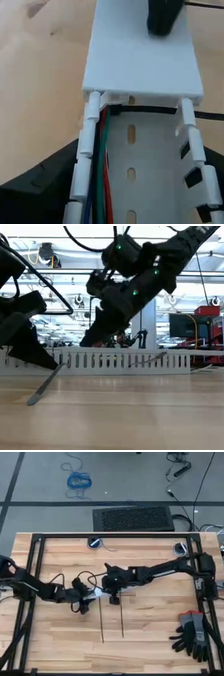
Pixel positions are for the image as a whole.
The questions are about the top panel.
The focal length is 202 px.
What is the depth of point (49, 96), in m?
0.137
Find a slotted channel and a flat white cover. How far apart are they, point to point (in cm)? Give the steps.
Slotted channel: at (148, 156), depth ≈ 11.1 cm
Flat white cover: at (142, 59), depth ≈ 9.8 cm
Gap across the image ≈ 5.0 cm
Depth gap = 11.1 - 9.8 = 1.3 cm
Distance = √(gap across the image² + depth gap²) = √(5.0² + 1.3²) = 5.2 cm
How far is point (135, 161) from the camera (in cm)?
11.0
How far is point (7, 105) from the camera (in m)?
0.131
